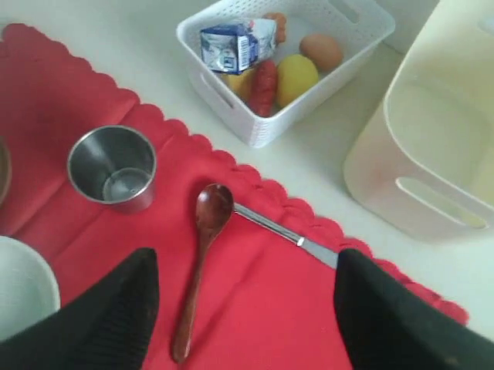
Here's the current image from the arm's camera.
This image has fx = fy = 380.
After a 180-degree roll of the camera about its lens axis, is the dark wooden spoon near [214, 200] pictured to the right or left of the brown egg near [319, 48]?
Right.
If you read the image row by row starting at the top edge, which of the dark wooden spoon near [214, 200] or the brown egg near [319, 48] comes up first?
The brown egg.
Which way would a fan aimed from the brown egg near [319, 48] at the dark wooden spoon near [214, 200] push the air, left or right as seen by the camera?
Left.
